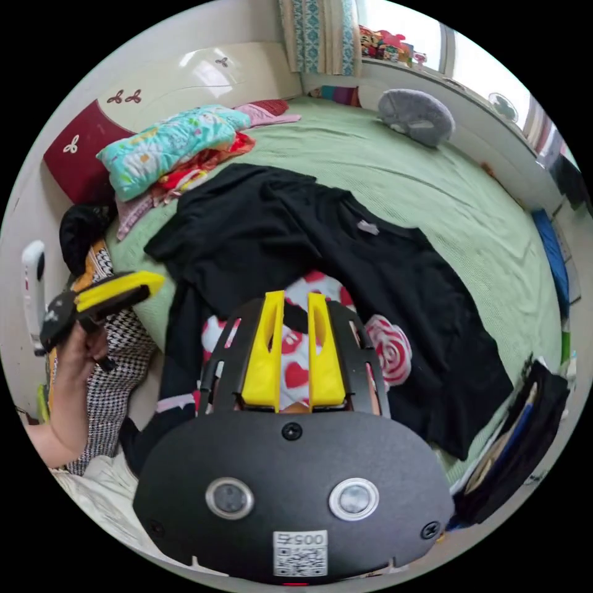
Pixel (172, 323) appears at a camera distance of 24.9cm.
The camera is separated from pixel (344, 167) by 36.4cm.
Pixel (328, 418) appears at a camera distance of 4.8cm.
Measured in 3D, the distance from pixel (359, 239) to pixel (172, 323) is 35.4cm.
